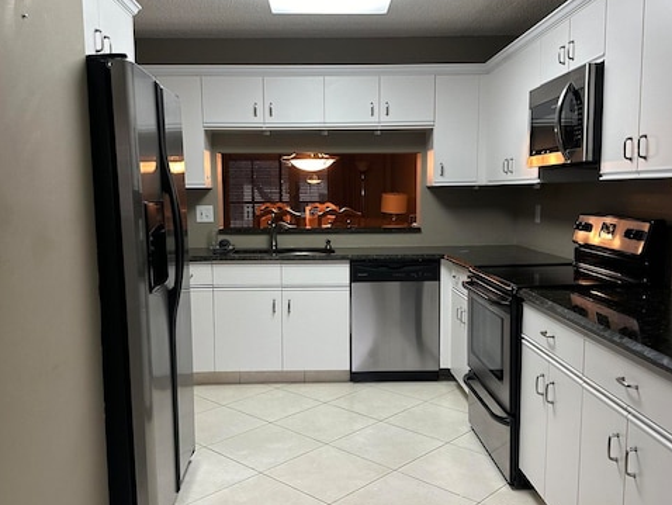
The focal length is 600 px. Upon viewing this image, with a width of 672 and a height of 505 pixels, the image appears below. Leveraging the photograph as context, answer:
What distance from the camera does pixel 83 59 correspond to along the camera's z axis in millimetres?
1912

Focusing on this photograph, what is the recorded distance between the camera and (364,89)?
14.0 feet

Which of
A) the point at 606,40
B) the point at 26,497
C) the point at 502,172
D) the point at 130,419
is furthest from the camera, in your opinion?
the point at 502,172

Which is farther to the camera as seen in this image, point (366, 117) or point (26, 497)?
point (366, 117)

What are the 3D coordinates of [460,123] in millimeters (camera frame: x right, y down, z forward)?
(894, -929, 4333)

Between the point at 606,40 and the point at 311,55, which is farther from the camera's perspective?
the point at 311,55

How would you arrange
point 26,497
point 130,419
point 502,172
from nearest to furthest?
point 26,497, point 130,419, point 502,172

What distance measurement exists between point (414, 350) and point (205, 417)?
58.8 inches

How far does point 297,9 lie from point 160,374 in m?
2.42

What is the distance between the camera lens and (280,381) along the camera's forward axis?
13.9 feet

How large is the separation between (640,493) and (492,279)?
4.49 ft

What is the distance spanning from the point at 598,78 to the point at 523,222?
6.76 feet

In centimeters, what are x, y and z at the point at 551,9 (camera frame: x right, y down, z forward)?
(140, -157, 393)

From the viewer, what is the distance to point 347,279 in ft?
13.5

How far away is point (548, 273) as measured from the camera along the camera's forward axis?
305 cm

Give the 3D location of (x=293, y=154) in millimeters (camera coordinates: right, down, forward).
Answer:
(-332, -756, 4603)

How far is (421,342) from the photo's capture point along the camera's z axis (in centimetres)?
416

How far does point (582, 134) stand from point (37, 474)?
2443 millimetres

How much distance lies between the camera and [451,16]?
13.1 ft

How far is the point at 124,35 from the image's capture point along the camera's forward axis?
8.69 feet

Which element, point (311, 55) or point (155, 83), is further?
point (311, 55)

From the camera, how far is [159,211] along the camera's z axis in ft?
7.27

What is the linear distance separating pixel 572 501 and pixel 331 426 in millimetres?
1570
